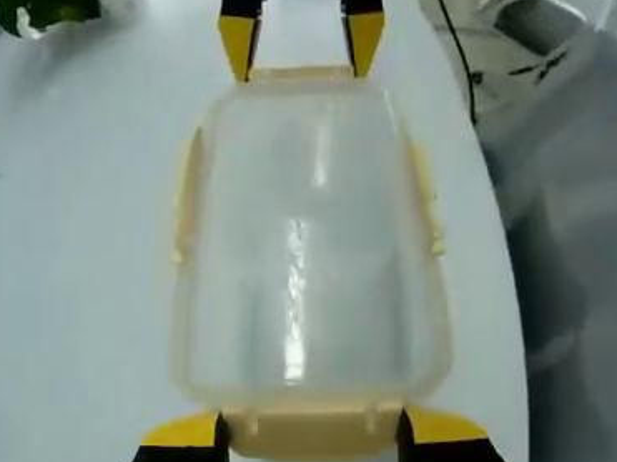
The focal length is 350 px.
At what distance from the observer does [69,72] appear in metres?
0.441

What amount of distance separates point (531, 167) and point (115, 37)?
62.7 centimetres

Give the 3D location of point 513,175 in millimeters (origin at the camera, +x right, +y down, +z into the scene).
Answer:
(195, -55, 295)

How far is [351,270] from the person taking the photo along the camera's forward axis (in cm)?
19.9

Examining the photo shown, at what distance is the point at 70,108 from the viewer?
1.280 ft

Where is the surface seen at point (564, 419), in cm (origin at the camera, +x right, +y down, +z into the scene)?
(20.0, 14.4, 19.2)

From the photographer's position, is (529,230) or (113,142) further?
(113,142)

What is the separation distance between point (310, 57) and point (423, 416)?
0.391 m

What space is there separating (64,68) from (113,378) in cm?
52.3

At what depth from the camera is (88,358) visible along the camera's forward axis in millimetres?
240

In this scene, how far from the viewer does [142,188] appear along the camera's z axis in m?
0.312

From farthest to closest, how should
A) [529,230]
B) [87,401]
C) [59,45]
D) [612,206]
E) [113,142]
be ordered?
[59,45] > [113,142] > [529,230] > [87,401] > [612,206]

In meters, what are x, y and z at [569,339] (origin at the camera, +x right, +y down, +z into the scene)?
(0.208, 0.084, 0.215)

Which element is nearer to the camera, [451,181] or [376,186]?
[376,186]

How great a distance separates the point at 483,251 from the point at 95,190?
0.371 meters

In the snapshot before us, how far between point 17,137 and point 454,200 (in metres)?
0.585

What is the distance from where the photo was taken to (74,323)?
0.836 feet

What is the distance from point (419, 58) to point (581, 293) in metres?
0.311

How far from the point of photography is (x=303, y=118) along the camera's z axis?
0.229 meters

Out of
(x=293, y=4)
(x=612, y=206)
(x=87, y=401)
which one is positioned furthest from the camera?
(x=293, y=4)

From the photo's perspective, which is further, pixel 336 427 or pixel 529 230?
pixel 529 230

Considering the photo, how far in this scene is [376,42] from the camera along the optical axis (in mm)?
180

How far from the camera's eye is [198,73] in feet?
1.261
